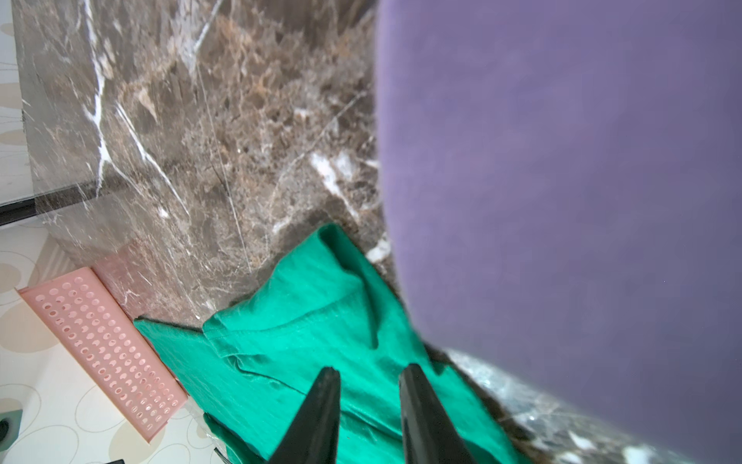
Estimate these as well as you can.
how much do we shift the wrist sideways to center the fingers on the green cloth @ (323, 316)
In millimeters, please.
left: 23
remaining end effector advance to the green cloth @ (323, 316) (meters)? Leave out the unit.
0.030
